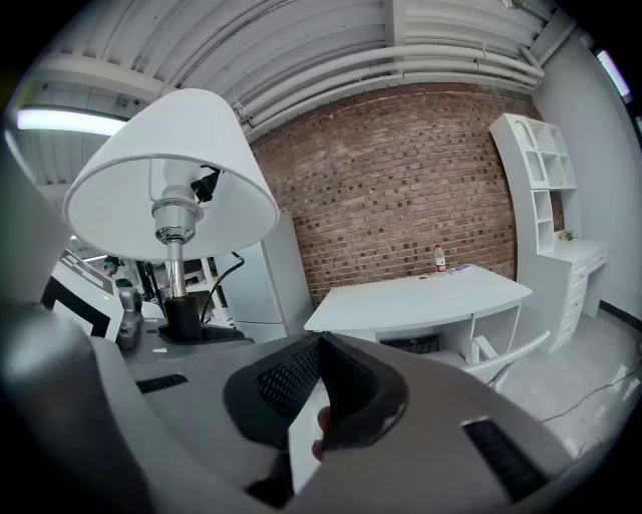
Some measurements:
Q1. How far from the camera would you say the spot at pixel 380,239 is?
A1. Around 1.229 metres.

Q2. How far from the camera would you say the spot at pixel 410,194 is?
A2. Around 1.091 metres.

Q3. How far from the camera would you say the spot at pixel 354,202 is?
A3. Around 1.244 metres.

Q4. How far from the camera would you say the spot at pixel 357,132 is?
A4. Around 1.119 metres.

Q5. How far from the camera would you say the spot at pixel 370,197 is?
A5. Around 1.197 metres.

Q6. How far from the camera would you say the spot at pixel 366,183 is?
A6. Around 1.185 metres.

